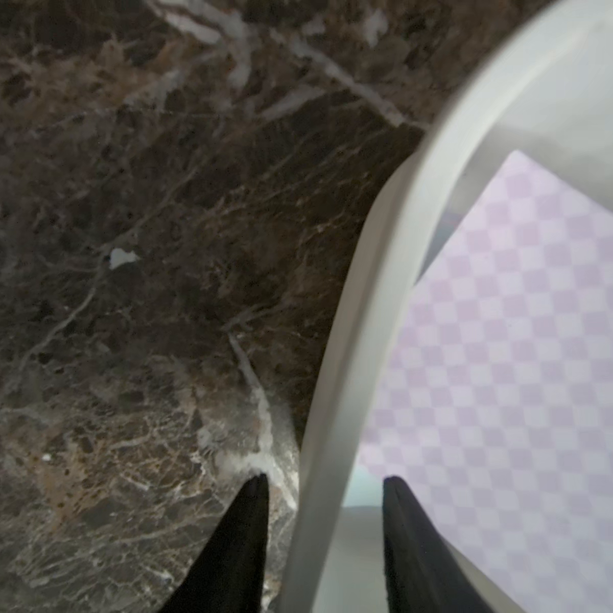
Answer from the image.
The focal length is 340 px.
Question: In this image, is the lilac checked sheet at column 594, row 418 less than 30 mm from the tips of the fingers?
Answer: no

